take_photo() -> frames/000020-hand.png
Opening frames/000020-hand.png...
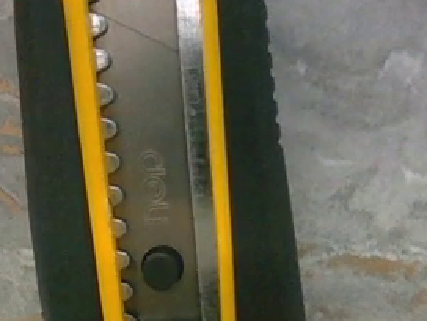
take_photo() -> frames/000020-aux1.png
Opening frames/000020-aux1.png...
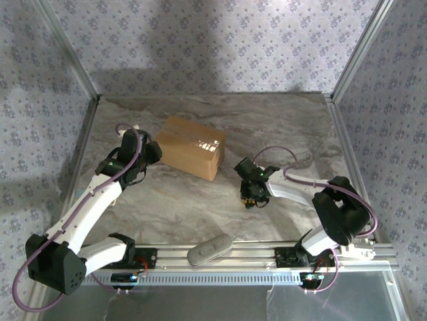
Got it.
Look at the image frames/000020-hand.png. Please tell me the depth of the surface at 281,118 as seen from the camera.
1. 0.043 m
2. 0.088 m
2
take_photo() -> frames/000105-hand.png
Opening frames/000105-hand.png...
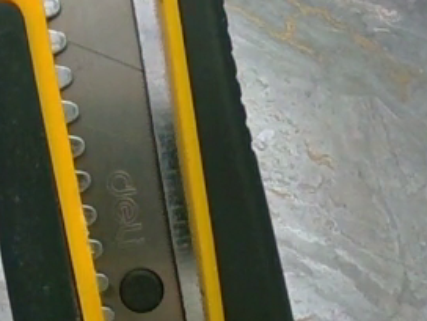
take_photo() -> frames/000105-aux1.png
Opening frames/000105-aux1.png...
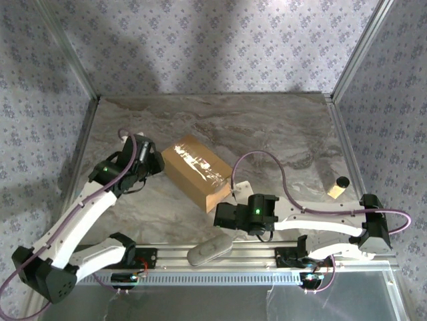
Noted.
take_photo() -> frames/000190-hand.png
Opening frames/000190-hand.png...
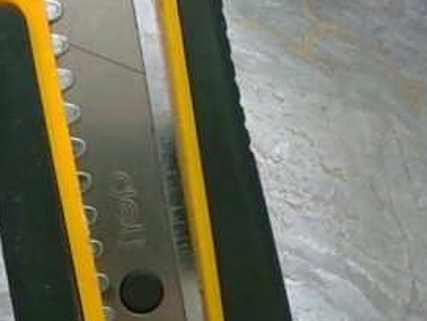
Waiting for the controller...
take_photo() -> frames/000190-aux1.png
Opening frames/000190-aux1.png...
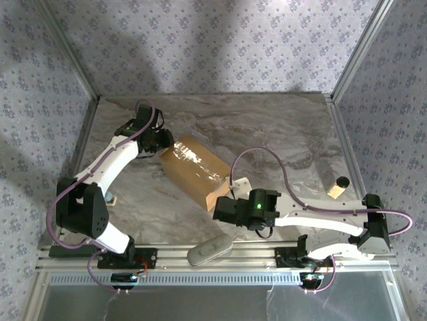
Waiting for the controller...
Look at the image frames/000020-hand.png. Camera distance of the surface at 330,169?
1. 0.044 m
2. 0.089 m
2
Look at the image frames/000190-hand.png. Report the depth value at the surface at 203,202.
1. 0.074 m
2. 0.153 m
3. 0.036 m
1
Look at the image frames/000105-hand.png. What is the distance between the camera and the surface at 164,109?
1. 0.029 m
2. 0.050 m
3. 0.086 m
3
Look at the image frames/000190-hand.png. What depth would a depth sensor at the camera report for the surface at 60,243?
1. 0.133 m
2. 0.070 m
2
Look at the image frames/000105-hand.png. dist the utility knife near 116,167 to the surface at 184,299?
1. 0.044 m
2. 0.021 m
2
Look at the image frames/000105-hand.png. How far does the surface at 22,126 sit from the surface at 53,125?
0.004 m
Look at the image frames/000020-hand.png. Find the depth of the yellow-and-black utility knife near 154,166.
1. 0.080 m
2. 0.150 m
1
